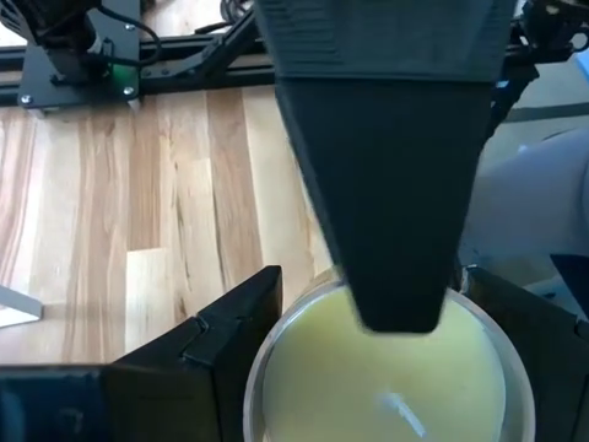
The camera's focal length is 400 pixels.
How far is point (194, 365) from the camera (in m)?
0.060
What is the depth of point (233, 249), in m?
0.412
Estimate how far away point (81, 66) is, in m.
0.440
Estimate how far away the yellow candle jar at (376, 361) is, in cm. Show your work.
Physical size ≈ 4.7 cm
Endpoints: (254, 361), (520, 361)
Size in pixels = 520 - 254 = 266 px
Depth = focal length × physical size / size in pixels = 400 × 4.7 / 266 = 7.1 cm
